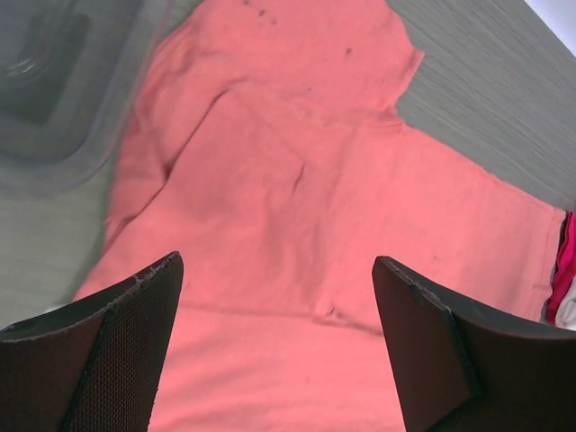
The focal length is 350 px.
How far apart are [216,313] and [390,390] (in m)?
0.230

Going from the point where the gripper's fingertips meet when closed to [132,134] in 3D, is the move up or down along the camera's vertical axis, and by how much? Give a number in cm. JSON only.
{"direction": "up", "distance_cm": 8.0}

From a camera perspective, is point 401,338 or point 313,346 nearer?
point 401,338

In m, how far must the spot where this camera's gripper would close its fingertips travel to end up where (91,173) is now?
0.109

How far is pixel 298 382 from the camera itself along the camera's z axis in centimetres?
34.1

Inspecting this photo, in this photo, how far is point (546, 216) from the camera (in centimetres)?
51.4

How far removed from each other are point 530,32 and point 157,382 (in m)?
0.591

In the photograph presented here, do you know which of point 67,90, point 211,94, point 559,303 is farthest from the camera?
point 559,303

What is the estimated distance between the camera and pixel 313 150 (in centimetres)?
33.1

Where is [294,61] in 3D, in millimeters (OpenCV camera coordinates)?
(5, -140, 316)

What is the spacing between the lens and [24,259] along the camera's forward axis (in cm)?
23.7

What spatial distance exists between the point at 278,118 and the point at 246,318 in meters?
0.179

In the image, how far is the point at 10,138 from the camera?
0.751 ft

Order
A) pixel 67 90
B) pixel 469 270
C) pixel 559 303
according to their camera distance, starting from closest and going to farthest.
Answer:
pixel 67 90
pixel 469 270
pixel 559 303

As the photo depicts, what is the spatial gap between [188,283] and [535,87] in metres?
0.520

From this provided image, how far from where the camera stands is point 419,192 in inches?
15.57

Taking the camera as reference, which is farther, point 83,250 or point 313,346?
point 313,346

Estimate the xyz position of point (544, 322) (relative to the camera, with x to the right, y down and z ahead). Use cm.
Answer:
(38.9, 15.9, 53.1)

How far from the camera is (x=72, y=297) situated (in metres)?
0.252

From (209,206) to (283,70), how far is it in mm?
137

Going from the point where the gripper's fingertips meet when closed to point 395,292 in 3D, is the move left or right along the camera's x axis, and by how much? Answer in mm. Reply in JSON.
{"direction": "right", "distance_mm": 40}

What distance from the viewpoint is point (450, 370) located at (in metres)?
0.083

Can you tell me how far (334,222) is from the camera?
347 millimetres

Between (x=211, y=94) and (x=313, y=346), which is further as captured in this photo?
(x=313, y=346)

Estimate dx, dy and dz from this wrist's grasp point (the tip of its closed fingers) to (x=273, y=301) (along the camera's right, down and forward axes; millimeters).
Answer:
(-11, 57, 173)

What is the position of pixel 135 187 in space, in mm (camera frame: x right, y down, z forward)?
(-115, -23, 265)

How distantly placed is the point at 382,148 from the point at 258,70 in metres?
0.149
